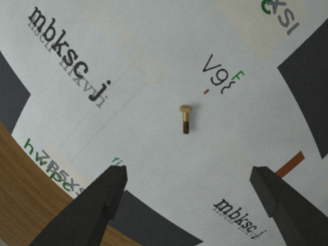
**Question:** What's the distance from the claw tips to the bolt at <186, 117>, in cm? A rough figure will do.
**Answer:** About 7 cm from the bolt at <186, 117>.

